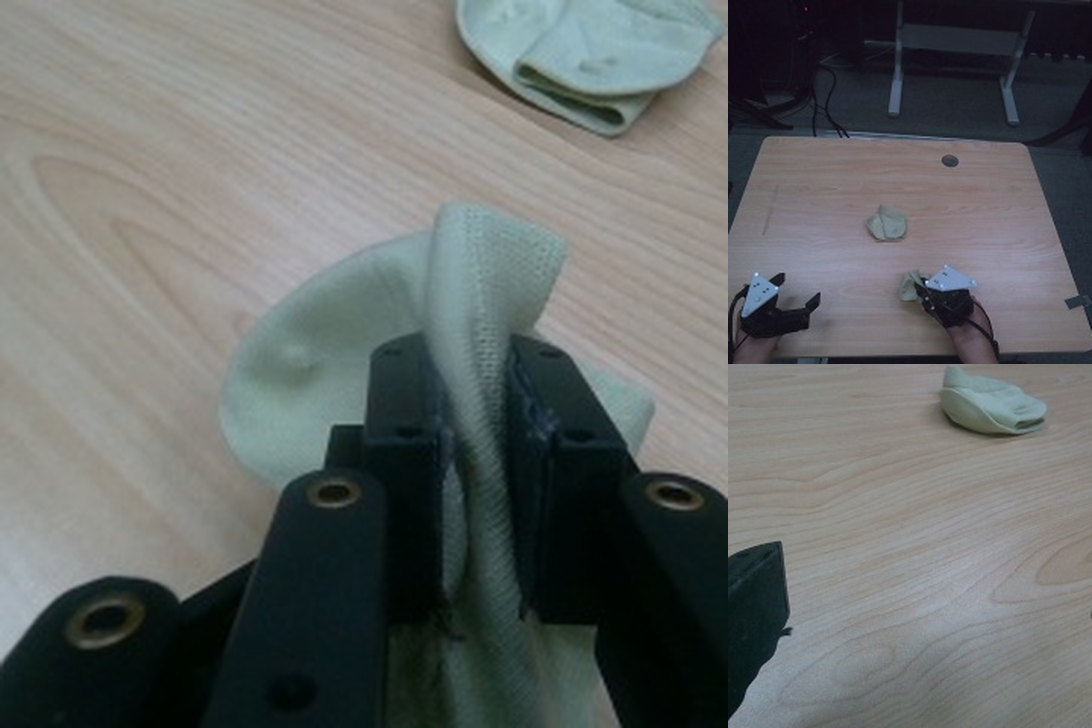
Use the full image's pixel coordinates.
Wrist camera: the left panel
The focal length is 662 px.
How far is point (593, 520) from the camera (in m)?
0.077
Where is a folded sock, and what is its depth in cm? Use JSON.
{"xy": [590, 46], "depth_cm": 22.0}
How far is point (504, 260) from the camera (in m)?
0.116
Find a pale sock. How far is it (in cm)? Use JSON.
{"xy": [486, 304], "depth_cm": 10.7}
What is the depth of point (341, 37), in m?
0.238
